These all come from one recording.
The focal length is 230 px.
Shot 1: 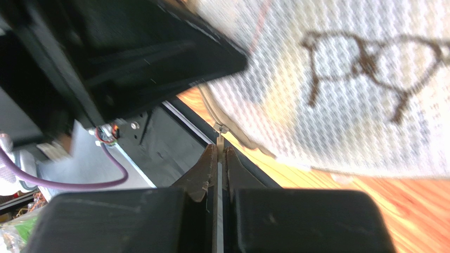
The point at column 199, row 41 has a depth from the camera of 11 centimetres.
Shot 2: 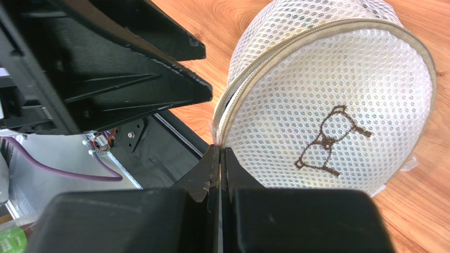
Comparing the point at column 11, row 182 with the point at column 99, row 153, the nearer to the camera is the point at column 99, row 153.
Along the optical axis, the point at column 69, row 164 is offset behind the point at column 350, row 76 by 35 centimetres.
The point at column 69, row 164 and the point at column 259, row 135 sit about 51 centimetres from each other.
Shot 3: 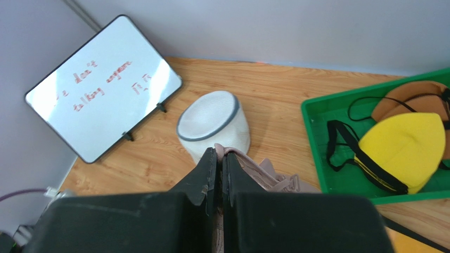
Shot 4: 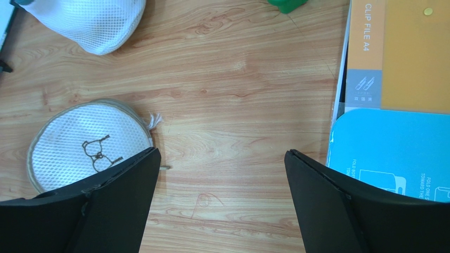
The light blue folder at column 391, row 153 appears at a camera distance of 23 centimetres.
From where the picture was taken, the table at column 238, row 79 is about 33 centimetres away.
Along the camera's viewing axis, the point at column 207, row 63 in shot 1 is 12 centimetres out.
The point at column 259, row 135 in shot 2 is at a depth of 16 centimetres.
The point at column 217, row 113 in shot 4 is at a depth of 34 centimetres.
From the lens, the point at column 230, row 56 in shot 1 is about 12 centimetres away.
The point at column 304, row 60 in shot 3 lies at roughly 63 centimetres from the camera.
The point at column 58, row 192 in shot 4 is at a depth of 7 centimetres.
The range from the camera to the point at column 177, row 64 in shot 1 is 11 centimetres.
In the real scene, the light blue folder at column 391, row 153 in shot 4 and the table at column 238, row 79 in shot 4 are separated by 20 centimetres, point to point.
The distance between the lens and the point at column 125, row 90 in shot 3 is 73 centimetres.
